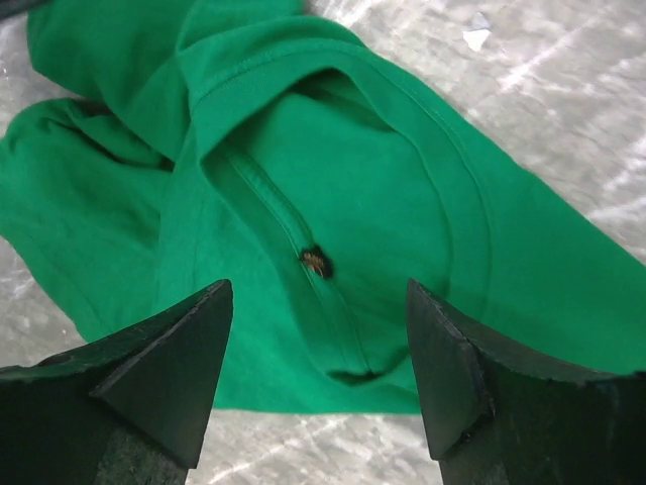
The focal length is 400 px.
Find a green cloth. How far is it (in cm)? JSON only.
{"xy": [240, 136], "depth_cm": 19.8}
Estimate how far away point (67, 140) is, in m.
0.243
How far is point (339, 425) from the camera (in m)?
0.251
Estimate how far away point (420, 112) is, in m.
0.189
